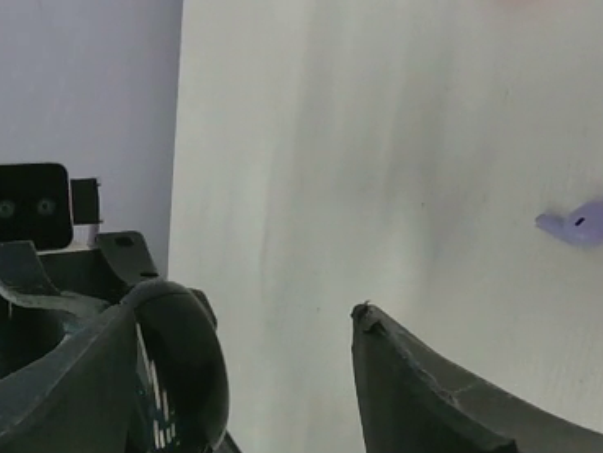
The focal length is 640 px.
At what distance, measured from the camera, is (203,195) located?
62.3 centimetres

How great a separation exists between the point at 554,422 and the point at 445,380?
0.060 ft

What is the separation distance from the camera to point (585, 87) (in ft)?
0.794

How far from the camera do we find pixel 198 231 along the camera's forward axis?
640 millimetres

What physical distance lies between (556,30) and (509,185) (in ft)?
0.206

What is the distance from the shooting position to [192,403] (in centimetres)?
14.7

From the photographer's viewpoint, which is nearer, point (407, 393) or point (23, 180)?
point (407, 393)

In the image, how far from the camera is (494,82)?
0.282m

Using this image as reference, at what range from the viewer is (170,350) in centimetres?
15.0

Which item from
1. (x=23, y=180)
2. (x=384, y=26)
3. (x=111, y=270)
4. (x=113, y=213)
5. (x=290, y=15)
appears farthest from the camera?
(x=113, y=213)

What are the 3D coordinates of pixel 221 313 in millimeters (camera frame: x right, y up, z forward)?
(-74, -80, 582)

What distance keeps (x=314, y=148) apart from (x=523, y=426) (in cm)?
35.1

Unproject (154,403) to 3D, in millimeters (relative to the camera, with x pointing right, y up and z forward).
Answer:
(-35, -43, 150)

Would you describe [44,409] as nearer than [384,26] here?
Yes

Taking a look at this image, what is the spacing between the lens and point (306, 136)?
432 mm

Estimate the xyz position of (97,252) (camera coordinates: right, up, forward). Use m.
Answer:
(-0.087, -0.011, 0.264)

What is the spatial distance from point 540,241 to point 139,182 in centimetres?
57.0

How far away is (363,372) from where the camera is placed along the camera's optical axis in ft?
0.450

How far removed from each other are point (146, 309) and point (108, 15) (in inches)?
23.93

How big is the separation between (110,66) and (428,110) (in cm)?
48.3

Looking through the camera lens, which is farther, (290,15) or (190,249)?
(190,249)

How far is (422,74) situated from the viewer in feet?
1.066

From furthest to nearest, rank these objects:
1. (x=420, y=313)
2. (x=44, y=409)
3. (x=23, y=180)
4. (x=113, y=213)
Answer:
(x=113, y=213), (x=420, y=313), (x=23, y=180), (x=44, y=409)
